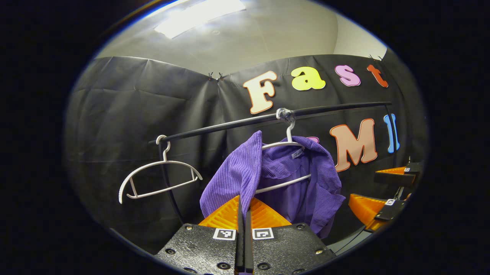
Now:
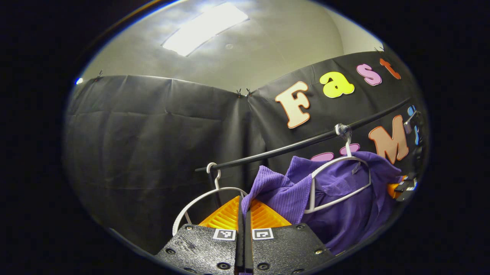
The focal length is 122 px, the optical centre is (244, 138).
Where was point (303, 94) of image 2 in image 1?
[271, 83]
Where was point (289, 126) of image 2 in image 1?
[251, 111]
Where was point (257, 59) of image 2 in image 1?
[239, 46]
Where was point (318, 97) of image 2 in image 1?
[285, 88]
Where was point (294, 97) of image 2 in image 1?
[261, 85]
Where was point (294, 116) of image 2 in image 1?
[257, 103]
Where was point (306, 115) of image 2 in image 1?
[269, 103]
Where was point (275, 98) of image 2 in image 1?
[243, 84]
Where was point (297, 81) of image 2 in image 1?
[268, 70]
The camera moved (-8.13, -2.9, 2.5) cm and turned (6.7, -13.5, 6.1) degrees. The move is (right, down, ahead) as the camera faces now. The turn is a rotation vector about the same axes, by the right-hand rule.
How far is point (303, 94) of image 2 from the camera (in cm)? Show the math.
Same point in image 1: (271, 83)
Lens distortion: too large to triangulate
Depth by eye: about 71.2 cm
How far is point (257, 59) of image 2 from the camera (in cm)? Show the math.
Same point in image 1: (239, 46)
Lens distortion: too large to triangulate
Depth by eye: about 144.9 cm
